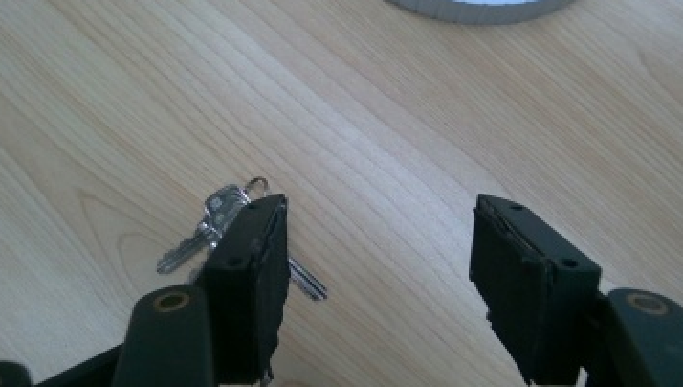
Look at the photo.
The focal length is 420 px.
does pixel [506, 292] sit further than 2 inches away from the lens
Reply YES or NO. YES
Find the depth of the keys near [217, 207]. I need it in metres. Around 0.192 metres.
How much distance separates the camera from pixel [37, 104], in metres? I'd estimate 0.204 metres.
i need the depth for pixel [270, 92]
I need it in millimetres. Maybe 203 millimetres.
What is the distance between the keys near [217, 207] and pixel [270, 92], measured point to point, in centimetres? Looks like 6.1 centimetres.
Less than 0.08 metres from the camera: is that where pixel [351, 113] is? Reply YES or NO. NO
